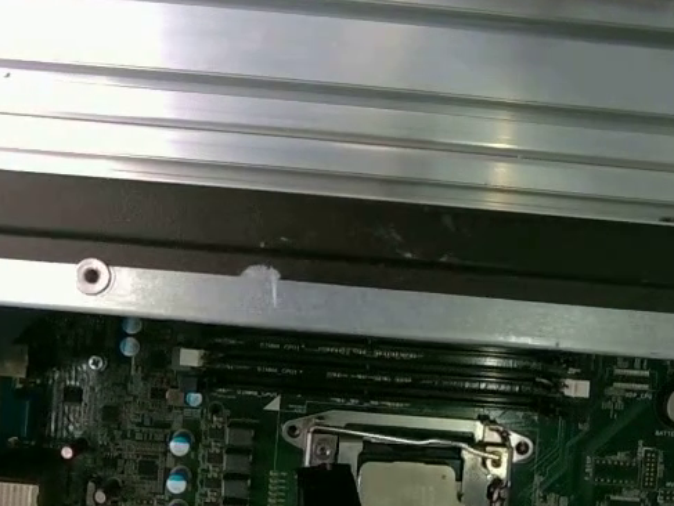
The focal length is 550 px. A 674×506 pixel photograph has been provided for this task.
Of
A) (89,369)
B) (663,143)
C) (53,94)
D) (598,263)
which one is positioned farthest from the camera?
(663,143)

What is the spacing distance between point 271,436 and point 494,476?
0.091 meters

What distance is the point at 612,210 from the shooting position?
26.6 cm

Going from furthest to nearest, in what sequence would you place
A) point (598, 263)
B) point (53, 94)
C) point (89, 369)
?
point (53, 94)
point (89, 369)
point (598, 263)

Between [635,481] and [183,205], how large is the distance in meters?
0.237

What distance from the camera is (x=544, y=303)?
0.253ft

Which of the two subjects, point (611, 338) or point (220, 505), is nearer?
point (611, 338)

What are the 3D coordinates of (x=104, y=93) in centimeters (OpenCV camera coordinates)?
(-10.5, -7.3, 24.4)

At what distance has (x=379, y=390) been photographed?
0.221m

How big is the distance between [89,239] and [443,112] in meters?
0.214

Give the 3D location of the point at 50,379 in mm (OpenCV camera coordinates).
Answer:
(-116, 51, 212)

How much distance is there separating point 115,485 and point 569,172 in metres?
0.242

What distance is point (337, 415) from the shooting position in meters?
0.220

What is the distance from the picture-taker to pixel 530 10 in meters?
0.262

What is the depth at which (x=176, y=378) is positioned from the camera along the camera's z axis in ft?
0.709

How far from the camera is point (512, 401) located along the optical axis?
22.6 centimetres

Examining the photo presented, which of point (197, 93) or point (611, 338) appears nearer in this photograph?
point (611, 338)

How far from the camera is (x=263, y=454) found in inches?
8.56

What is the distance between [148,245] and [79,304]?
0.013m

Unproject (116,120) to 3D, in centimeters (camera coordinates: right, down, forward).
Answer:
(-10.0, -6.0, 24.4)

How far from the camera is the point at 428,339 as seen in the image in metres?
0.076

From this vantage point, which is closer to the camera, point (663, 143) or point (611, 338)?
point (611, 338)
